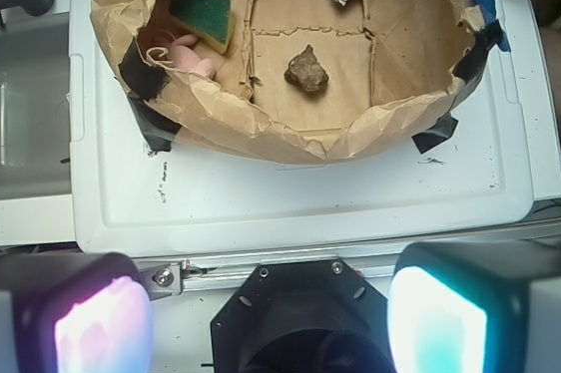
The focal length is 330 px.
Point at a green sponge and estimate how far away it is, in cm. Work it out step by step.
Position in the image: (201, 10)
Edges: (174, 18), (231, 25)
Size in pixels = sqrt((231 - 174)^2 + (25 - 18)^2) = 57 px
Physical size: about 4.9 cm
Depth = focal length * physical size / size in pixels = 330 * 4.9 / 57 = 28.4 cm
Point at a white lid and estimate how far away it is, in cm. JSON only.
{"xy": [305, 198], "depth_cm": 27.7}
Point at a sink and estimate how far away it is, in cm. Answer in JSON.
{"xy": [7, 112], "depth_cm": 37.0}
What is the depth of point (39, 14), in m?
0.333
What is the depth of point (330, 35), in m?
0.290
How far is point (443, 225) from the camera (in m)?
0.271
